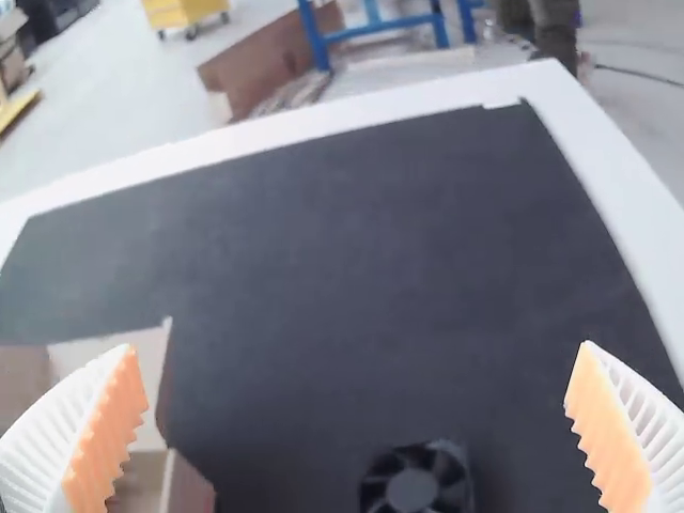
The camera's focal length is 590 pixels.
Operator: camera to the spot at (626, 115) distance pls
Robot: about 2.3 meters
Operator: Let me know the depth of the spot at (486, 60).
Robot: about 2.6 meters
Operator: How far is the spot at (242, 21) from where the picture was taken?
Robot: about 4.2 meters
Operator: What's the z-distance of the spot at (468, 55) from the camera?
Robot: about 2.6 meters
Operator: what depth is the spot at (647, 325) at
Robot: about 0.5 meters
